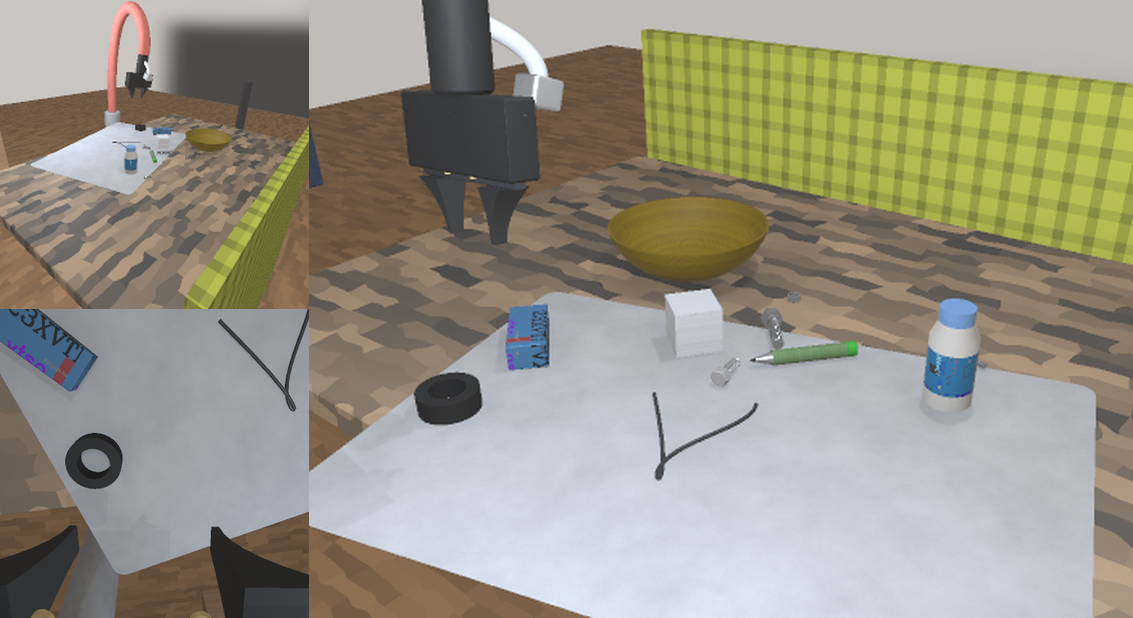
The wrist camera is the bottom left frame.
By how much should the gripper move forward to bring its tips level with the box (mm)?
118 millimeters
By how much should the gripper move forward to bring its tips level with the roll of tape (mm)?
149 millimeters
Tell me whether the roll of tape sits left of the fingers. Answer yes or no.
yes
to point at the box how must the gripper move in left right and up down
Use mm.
left: 93 millimeters and up: 102 millimeters
